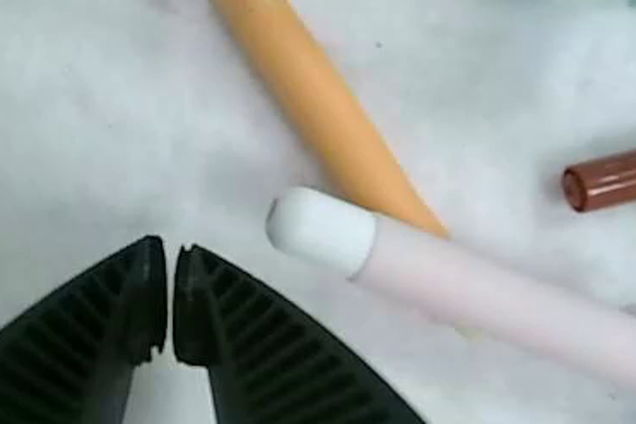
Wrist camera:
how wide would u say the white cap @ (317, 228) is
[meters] Maybe 0.012 metres.
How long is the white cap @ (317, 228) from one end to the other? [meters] Somewhere around 0.020 metres.
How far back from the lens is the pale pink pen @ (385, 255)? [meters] Estimated at 0.143 metres.
